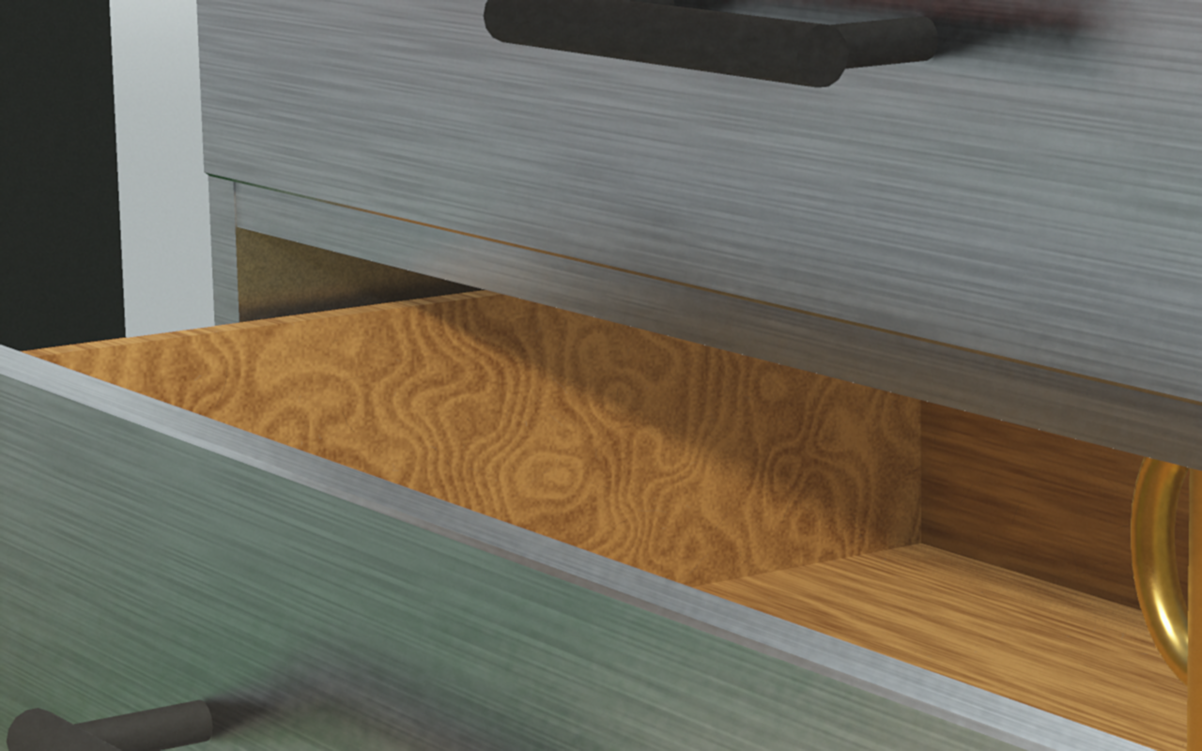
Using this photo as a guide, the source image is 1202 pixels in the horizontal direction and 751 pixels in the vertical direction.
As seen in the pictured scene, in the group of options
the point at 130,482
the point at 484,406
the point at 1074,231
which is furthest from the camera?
the point at 484,406

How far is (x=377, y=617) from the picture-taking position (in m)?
0.616

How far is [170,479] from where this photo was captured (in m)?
0.677

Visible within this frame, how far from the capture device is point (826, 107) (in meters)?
0.671

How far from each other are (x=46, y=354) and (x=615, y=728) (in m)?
0.339

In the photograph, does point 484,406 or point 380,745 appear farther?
point 484,406

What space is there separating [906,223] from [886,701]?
0.175 meters

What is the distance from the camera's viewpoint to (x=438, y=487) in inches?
36.52

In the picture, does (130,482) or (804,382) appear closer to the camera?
(130,482)

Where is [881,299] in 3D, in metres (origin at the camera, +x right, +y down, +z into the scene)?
(0.052, -0.014, 0.664)

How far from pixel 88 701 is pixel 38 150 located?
98.93 inches

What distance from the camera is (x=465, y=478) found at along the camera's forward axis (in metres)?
0.932

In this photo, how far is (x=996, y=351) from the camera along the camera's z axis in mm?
638

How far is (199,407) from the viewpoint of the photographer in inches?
34.88

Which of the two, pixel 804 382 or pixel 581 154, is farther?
pixel 804 382

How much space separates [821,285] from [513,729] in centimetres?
13.4

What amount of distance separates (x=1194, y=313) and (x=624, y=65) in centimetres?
17.0

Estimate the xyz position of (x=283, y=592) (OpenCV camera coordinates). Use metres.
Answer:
(-0.057, 0.039, 0.644)

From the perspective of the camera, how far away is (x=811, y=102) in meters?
0.674

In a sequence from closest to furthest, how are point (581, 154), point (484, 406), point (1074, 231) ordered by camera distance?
point (1074, 231), point (581, 154), point (484, 406)

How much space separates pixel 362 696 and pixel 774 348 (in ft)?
0.437

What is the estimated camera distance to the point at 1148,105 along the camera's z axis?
596 mm

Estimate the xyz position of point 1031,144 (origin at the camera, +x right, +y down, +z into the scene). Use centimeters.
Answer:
(7.4, -4.0, 62.3)
